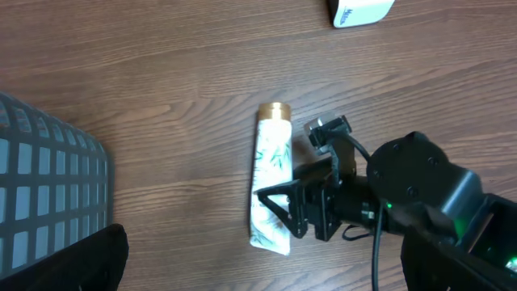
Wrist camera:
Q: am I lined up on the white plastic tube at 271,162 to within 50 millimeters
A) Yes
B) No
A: B)
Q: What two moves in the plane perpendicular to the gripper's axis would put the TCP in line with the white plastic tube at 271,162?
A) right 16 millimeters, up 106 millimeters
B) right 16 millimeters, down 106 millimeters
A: B)
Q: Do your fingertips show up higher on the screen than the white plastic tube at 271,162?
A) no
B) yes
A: A)
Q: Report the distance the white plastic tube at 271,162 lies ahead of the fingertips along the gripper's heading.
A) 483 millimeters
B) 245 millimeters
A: B)
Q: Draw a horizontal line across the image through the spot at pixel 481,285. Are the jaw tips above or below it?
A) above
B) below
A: A)
